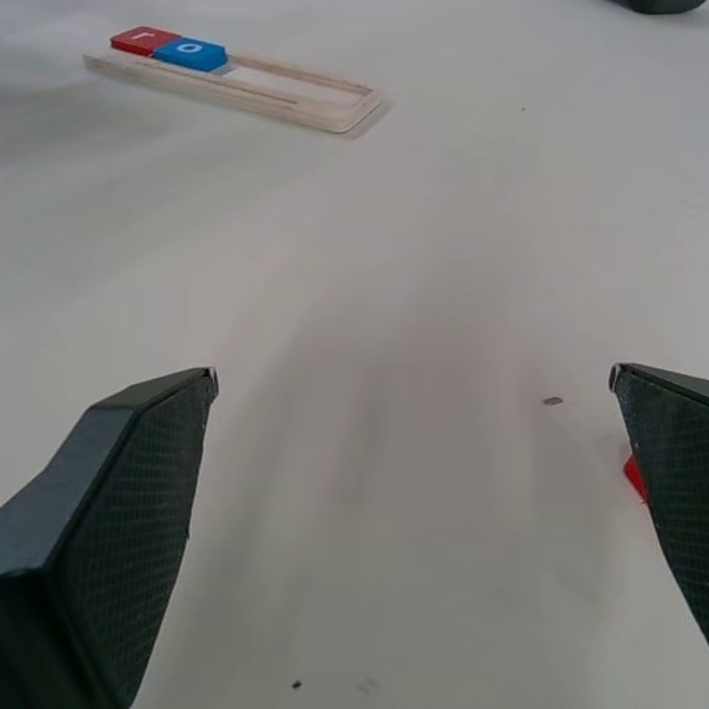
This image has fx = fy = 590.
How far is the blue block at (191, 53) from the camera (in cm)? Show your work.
Real size ≈ 3.7 cm
Opposite edges: (162, 46), (226, 62)
Apparent size = √((226 - 162)² + (62 - 46)²) = 66 px
Distance = focal length × real size / apparent size = 590 × 3.7 / 66 = 33.1 cm
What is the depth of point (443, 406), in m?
0.178
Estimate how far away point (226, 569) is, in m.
0.133
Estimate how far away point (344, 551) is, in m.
0.140
